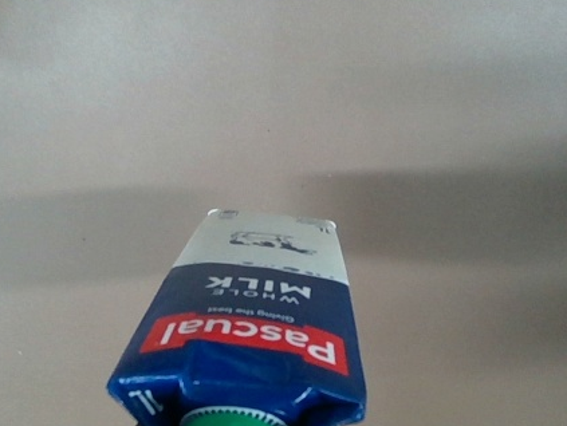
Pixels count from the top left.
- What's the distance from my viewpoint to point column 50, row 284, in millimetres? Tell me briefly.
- 507 millimeters from the camera.
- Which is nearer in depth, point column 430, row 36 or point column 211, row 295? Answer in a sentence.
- Pretty sure it's point column 211, row 295.
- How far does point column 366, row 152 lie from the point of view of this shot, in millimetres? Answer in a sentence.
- Its depth is about 463 millimeters.
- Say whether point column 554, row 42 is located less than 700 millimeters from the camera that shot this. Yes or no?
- Yes
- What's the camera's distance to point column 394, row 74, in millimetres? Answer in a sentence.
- That's 444 millimeters.
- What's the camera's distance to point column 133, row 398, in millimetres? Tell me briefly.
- Somewhere near 125 millimeters.
